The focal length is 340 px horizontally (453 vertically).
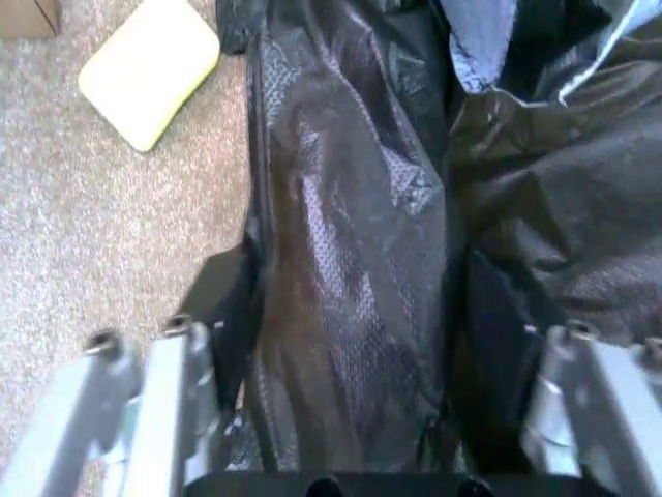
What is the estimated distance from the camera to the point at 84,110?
304 mm

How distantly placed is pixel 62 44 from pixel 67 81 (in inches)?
1.01

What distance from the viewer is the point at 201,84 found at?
338 millimetres

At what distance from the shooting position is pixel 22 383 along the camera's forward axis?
0.928 ft

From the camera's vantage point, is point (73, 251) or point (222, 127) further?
point (222, 127)

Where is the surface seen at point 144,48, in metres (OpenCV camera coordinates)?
(-0.166, -0.138, 0.300)

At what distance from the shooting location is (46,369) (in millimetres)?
289

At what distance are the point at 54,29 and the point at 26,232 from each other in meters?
0.136

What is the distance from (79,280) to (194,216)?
4.24 inches

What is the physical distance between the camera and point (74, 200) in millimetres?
300

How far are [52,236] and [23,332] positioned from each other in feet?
0.213

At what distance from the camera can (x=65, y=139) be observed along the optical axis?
298 millimetres

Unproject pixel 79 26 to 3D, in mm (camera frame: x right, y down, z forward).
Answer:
(-230, -156, 306)

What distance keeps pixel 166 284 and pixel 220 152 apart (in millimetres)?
113

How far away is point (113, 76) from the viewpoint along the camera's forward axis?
29.1 cm

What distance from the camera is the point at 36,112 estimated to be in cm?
29.1

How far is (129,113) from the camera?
0.297m

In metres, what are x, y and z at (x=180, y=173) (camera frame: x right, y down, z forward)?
(-0.147, -0.058, 0.333)

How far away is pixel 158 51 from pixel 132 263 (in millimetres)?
149
